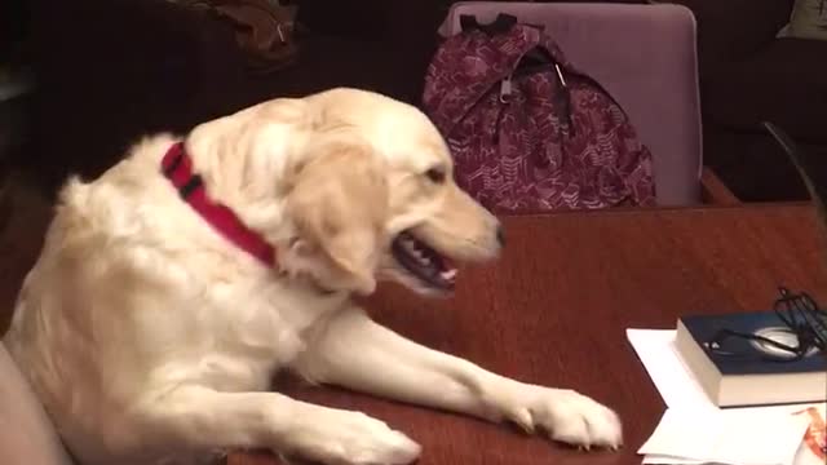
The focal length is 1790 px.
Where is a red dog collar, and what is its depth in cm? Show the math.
Location: (212, 208)
Edge pixels: (164, 155), (270, 265)
Size in pixels = sqrt((270 - 164)**2 + (265 - 155)**2) = 153 px
Physical size ~ 15.3 cm
Depth = focal length * physical size / size in pixels = 1790 * 15.3 / 153 = 179.0 cm
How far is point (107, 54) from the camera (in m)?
3.329
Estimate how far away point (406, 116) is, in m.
1.908
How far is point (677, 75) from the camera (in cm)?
287.5
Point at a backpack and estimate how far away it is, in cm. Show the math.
Location: (531, 123)
Edge pixels: (436, 53), (653, 203)
Size in pixels = sqrt((653 - 436)**2 + (203 - 53)**2) = 264 px
Physical size ~ 39.8 cm
Depth = focal length * physical size / size in pixels = 1790 * 39.8 / 264 = 269.9 cm
